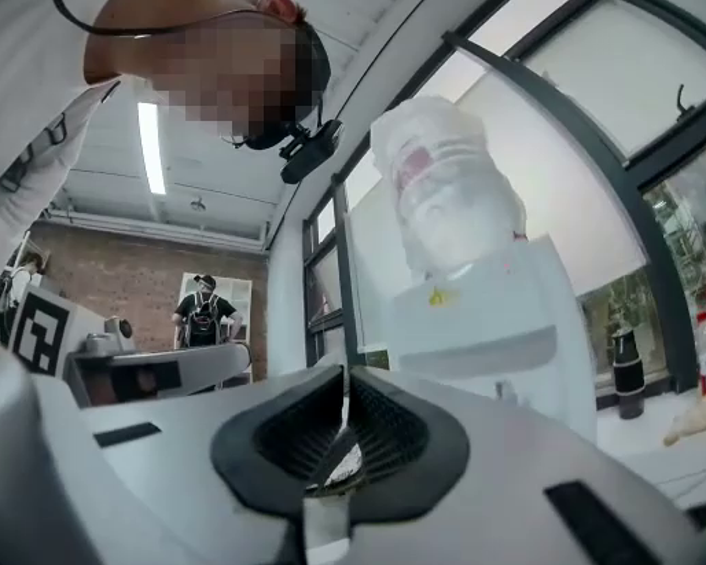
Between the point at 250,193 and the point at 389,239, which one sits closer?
the point at 389,239

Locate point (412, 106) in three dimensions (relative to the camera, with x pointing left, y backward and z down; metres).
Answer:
(-0.147, -0.397, -0.425)

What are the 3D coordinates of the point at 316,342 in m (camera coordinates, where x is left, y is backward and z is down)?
(0.420, -2.356, 0.705)

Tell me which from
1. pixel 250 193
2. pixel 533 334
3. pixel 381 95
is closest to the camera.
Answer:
pixel 533 334

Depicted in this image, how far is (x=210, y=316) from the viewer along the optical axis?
1.668m

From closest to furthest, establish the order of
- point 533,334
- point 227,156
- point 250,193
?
point 533,334 < point 227,156 < point 250,193

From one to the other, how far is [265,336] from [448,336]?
10.785 ft

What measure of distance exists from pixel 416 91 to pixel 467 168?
1587mm

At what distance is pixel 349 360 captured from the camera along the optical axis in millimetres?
1537

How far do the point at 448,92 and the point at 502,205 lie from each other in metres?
1.333

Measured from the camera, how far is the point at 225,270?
3.052 metres

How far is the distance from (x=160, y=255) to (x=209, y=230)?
948 mm

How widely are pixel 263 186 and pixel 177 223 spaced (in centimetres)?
184.2

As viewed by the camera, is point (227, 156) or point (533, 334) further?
point (227, 156)

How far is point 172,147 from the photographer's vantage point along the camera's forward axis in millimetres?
1596

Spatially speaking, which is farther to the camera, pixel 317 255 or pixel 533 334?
pixel 317 255

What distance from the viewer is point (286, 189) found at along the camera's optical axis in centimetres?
241.7

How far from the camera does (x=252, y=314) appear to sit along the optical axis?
306.8 centimetres

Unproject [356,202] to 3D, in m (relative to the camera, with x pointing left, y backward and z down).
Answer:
(-0.033, -1.870, -0.751)

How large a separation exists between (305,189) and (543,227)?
232.8 cm

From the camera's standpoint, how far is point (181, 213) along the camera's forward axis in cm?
263.3

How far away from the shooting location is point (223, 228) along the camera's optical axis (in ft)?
10.459

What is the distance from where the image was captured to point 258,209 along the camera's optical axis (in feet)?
9.479
